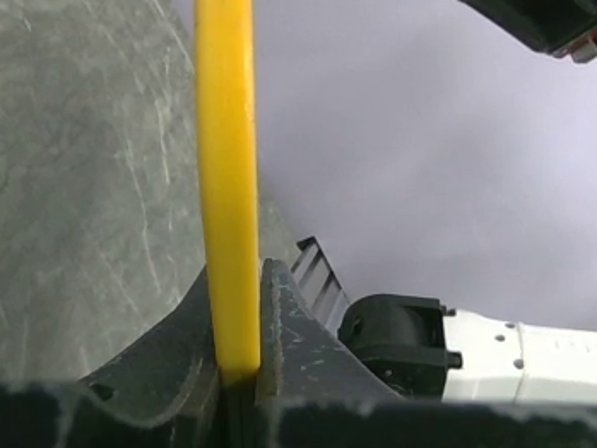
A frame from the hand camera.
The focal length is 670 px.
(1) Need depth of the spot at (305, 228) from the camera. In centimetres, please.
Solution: 77.2 cm
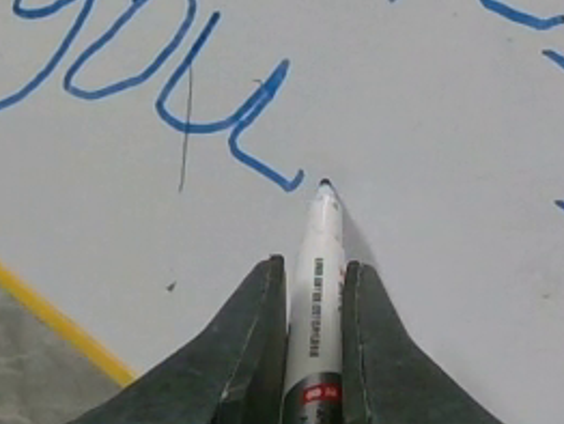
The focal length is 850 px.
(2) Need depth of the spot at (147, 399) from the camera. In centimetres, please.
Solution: 9.1 cm
